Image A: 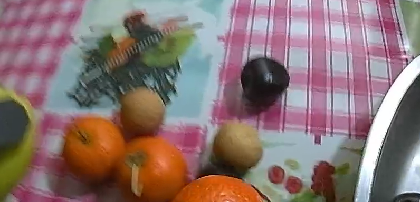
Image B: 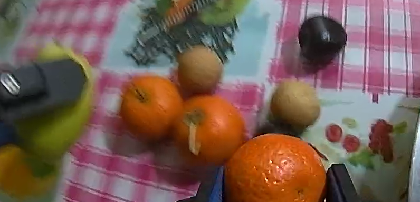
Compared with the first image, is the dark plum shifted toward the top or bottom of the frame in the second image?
top
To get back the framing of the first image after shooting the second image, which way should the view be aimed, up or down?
up
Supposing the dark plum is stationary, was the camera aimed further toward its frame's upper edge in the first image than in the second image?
yes
